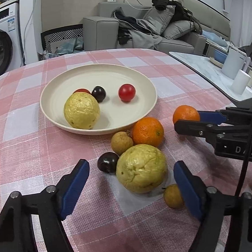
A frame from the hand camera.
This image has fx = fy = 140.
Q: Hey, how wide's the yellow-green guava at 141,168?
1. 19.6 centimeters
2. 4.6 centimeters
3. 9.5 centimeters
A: 2. 4.6 centimeters
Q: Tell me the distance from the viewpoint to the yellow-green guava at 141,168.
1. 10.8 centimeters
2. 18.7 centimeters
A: 1. 10.8 centimeters
